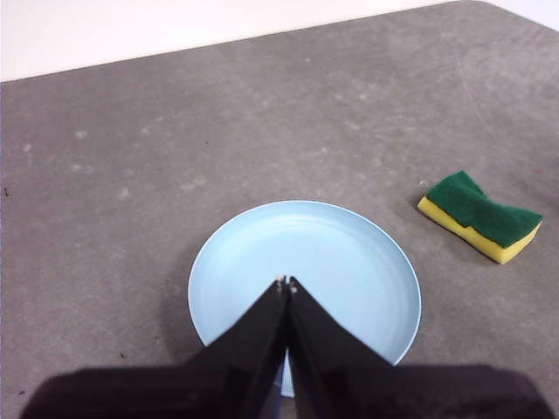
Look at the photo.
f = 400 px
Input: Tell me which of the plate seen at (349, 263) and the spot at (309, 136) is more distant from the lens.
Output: the spot at (309, 136)
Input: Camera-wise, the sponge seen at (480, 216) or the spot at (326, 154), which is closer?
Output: the sponge seen at (480, 216)
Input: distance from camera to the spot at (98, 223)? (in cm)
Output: 42.0 cm
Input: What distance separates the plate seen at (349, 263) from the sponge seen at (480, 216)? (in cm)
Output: 14.8 cm
